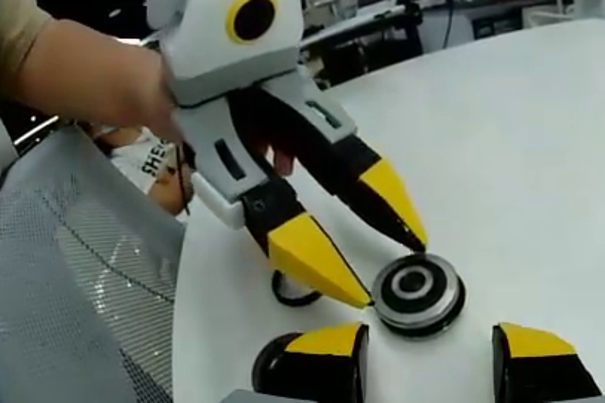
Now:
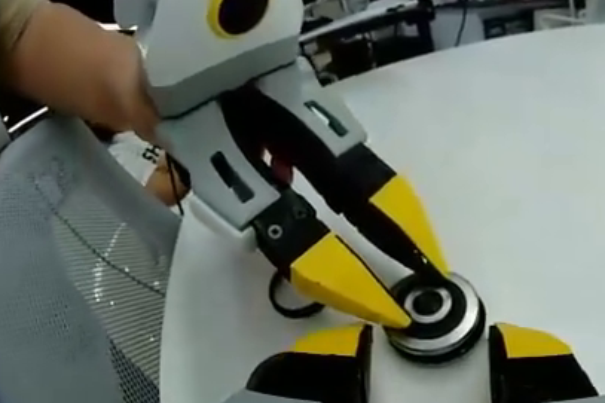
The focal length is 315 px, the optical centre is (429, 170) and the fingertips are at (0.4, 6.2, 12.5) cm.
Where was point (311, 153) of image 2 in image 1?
[310, 143]
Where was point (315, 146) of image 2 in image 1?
[314, 136]
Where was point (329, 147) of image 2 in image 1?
[326, 137]
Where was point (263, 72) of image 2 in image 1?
[269, 75]
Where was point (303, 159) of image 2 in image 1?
[303, 150]
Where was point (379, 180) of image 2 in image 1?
[368, 162]
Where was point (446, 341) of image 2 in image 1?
[427, 314]
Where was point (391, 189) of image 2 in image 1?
[378, 170]
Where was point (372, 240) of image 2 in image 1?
[361, 216]
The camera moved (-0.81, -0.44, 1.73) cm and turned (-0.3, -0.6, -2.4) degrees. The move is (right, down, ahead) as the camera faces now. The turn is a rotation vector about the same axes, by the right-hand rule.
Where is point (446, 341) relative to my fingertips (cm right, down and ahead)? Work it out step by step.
Same point in image 1: (427, 314)
Lens distortion: too large to triangulate
Estimated depth ≈ 10.8 cm
Right of the camera ≈ 0.6 cm
Down from the camera ≈ 6.5 cm
Offset = (right, down, depth) - fingertips = (0.6, 6.5, 10.8) - (0.4, 6.2, 12.5) = (0.2, 0.3, -1.7) cm
Would the fingertips close on that exact spot? yes
